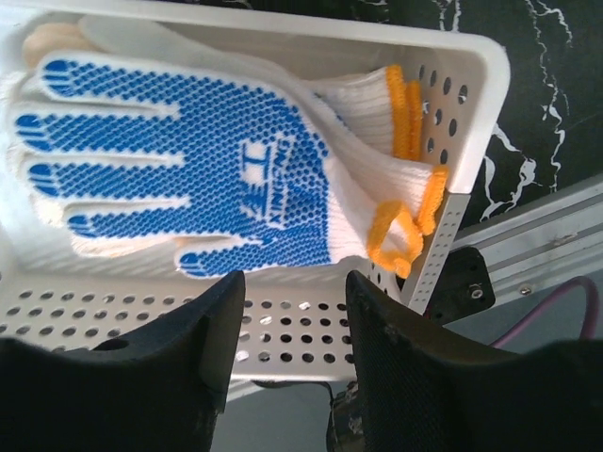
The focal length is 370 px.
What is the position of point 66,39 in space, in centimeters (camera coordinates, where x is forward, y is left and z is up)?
(18.1, 11.7, 9.5)

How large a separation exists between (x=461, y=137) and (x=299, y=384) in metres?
0.314

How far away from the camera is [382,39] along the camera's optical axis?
13.1 cm

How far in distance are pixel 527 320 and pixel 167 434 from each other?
0.354 m

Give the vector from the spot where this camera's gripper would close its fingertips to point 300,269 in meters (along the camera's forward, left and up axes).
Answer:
(0.150, -0.001, -0.012)

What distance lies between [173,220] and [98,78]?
0.086 meters

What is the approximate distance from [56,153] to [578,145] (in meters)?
0.323

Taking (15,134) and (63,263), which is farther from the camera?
(63,263)

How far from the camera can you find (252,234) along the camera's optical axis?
0.743 feet

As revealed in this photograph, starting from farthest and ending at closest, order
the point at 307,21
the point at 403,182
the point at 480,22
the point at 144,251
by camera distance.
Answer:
1. the point at 144,251
2. the point at 480,22
3. the point at 403,182
4. the point at 307,21

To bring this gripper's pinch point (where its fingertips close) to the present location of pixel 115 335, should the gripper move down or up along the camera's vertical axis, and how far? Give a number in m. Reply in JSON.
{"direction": "down", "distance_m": 0.054}

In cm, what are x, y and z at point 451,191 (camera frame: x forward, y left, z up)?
(16.7, -6.8, 1.7)

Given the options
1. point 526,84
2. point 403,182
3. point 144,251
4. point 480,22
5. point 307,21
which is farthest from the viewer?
point 144,251

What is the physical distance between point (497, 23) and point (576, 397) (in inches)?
9.26

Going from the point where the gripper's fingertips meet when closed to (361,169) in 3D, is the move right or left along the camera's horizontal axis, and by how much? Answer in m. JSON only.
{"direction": "right", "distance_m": 0.031}

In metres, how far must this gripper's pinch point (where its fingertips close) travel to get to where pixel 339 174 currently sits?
0.062

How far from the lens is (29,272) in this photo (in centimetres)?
28.3

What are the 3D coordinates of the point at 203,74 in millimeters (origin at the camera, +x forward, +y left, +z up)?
(175, 47, 74)

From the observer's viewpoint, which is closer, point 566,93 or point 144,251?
point 566,93

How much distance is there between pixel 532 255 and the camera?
11.94 inches

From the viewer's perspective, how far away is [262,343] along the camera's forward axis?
26.1 cm

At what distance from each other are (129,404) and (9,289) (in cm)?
28.8

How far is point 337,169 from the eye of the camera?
18.3 cm

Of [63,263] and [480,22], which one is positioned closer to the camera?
[480,22]

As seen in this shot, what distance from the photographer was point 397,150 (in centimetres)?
18.5

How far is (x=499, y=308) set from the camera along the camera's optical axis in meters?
0.334

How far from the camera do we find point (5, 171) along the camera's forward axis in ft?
0.776
